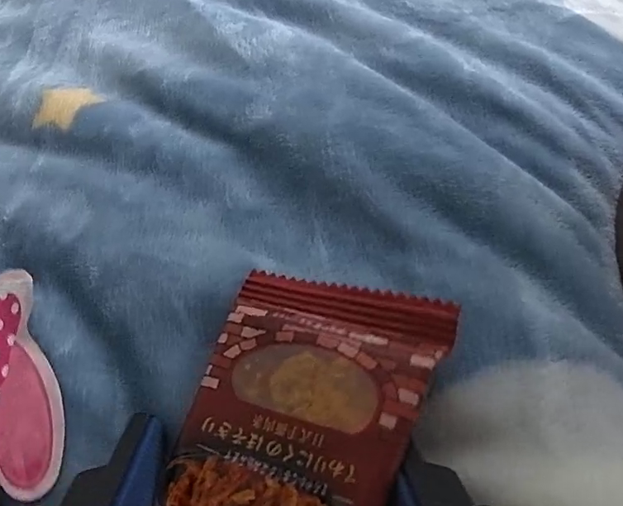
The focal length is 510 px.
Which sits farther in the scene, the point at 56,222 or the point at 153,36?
the point at 153,36

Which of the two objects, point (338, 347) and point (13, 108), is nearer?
point (338, 347)

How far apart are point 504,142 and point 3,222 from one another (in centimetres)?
17.2

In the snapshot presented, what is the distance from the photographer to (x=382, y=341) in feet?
0.346

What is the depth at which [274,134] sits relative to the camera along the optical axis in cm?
16.3

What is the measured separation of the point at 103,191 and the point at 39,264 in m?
0.032

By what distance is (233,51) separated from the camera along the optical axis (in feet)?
0.649

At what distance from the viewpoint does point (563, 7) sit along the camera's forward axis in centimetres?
22.2

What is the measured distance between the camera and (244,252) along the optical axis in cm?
13.6

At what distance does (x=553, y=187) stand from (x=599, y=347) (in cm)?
5.8

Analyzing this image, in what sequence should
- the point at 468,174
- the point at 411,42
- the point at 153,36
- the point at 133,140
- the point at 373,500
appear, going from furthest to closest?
the point at 153,36
the point at 411,42
the point at 133,140
the point at 468,174
the point at 373,500

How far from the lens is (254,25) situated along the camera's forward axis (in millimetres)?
212

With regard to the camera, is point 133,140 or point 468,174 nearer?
point 468,174

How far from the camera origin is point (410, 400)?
97mm

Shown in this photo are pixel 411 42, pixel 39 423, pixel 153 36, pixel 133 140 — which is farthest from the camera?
pixel 153 36

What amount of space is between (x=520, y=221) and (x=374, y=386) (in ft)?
0.233

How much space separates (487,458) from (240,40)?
7.23 inches

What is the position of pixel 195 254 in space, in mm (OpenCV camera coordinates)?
(-32, 0, 137)

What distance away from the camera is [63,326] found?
12.7 centimetres

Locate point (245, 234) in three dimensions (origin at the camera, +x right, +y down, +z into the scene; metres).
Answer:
(-0.018, -0.005, 0.141)

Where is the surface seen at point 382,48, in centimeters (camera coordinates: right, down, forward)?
(3.0, -8.3, 19.5)

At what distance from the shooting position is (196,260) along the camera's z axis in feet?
0.444

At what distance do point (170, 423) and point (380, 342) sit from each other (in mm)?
51
